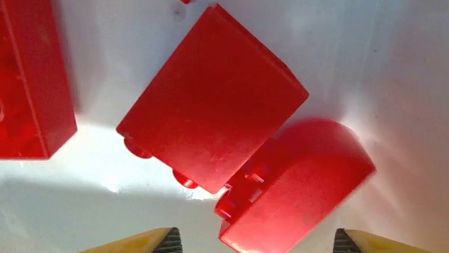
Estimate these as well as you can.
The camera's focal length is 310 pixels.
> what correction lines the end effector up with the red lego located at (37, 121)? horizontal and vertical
6.4 centimetres to the left / 3.5 centimetres up
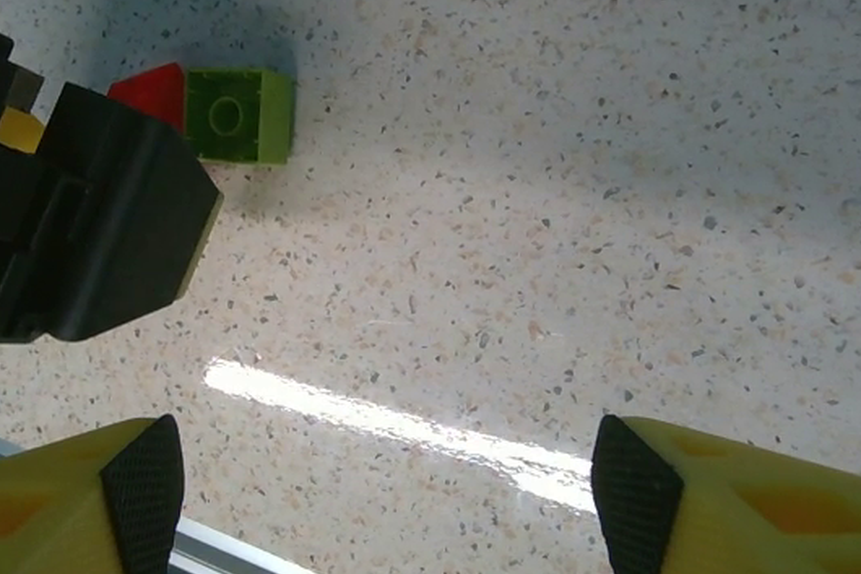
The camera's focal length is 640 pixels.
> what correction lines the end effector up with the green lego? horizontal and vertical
5.0 centimetres to the left / 0.8 centimetres up
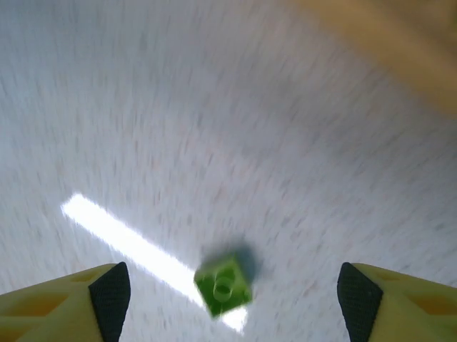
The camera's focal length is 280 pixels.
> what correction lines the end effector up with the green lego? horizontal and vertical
0.7 centimetres to the left / 7.9 centimetres down
